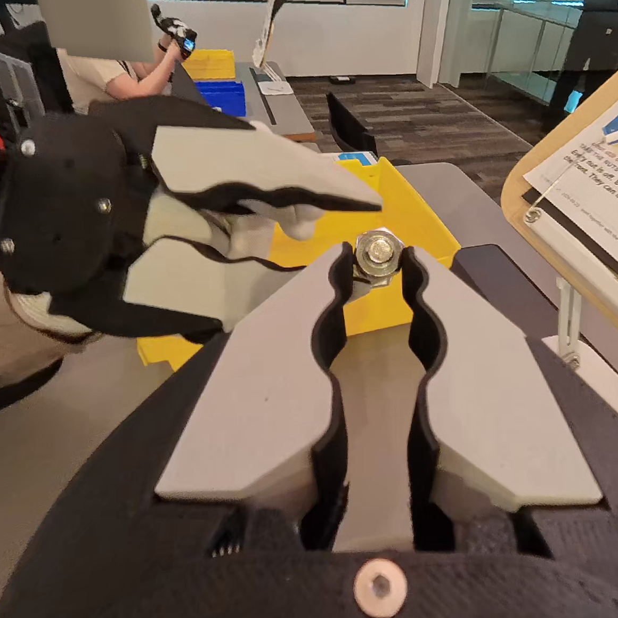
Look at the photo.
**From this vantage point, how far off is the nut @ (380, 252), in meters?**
The camera is 0.141 meters from the nut @ (380, 252).

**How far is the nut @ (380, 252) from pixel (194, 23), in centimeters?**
About 519.9 centimeters, straight-line.

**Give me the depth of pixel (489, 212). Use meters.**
About 0.634 meters from the camera.

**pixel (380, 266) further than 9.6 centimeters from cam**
yes

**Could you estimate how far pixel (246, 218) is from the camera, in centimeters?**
That's 22.3 centimeters.

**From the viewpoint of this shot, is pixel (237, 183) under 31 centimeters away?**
yes

